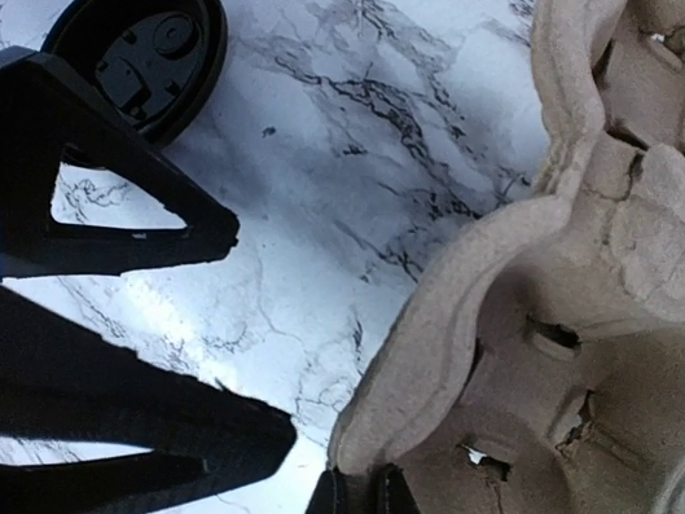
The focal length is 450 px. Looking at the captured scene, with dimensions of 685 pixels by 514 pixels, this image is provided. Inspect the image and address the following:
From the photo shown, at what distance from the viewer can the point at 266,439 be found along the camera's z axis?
0.218 ft

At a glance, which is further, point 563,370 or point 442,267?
point 563,370

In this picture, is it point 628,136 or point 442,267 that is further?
point 628,136

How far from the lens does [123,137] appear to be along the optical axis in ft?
0.347

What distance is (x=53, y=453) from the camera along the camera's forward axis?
174mm

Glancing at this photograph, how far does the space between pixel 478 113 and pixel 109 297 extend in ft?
0.522

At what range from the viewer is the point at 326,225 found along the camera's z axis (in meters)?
0.153

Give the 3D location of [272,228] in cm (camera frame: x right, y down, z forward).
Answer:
(-2.5, -1.0, 15.6)

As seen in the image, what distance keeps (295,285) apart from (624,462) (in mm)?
123

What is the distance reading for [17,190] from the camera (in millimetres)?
102

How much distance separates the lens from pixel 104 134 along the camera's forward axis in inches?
4.07

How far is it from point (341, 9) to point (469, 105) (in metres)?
0.061

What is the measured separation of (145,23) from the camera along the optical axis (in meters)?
0.163

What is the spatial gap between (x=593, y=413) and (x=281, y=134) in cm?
14.3

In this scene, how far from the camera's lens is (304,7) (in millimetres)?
155

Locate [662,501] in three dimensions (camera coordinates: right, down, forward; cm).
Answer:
(8.8, 6.8, 8.9)

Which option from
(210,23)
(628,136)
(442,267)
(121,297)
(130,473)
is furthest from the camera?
(121,297)

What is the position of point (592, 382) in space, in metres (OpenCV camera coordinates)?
(0.079, 0.040, 0.122)

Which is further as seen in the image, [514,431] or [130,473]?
[514,431]

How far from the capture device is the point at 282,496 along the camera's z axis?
0.512 ft

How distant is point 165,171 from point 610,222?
0.111 m

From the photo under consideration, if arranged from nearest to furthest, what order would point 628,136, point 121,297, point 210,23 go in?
point 628,136 < point 210,23 < point 121,297

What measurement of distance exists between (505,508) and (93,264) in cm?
14.2
